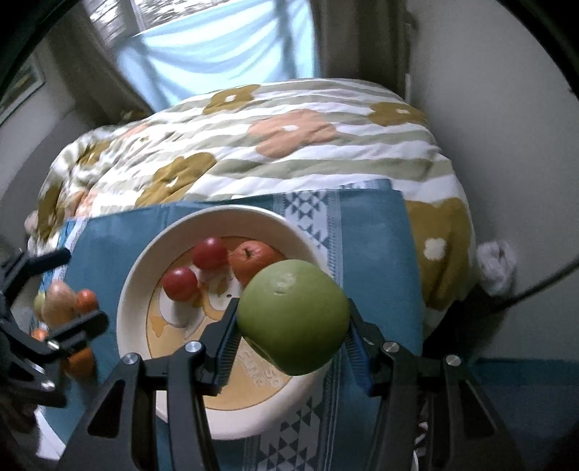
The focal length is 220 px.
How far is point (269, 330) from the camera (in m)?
0.084
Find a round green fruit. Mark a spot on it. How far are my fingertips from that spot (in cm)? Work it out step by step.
Where the fingertips would meet: pixel (291, 308), depth ≈ 12.9 cm
Round green fruit: pixel (294, 316), depth ≈ 8.5 cm
Forward = object depth − fingertip depth = 8.5 − 12.9 = -4.4 cm
Right of the fingertips ≈ 0.1 cm
Down from the fingertips ≈ -0.9 cm
Total distance = √(forward² + right² + down²) = √((-4.4)² + 0.1² + (-0.9)²) = 4.5 cm
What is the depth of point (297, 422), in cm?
13.4
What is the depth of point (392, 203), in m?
0.215
